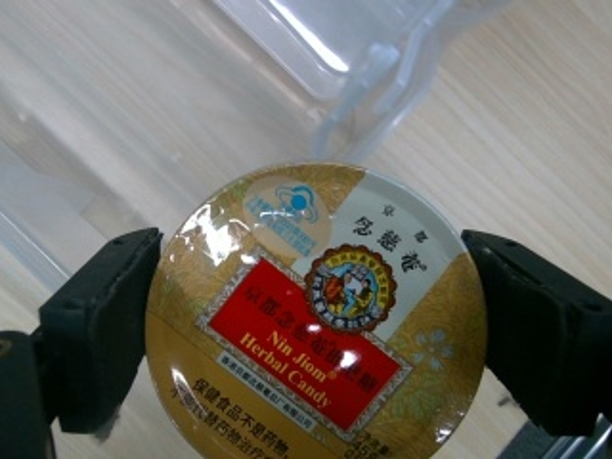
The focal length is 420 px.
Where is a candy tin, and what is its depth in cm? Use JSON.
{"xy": [316, 329], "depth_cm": 7.1}
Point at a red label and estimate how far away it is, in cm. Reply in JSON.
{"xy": [326, 362], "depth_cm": 7.2}
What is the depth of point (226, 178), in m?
0.264
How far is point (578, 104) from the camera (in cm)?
28.5
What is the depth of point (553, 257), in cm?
28.0
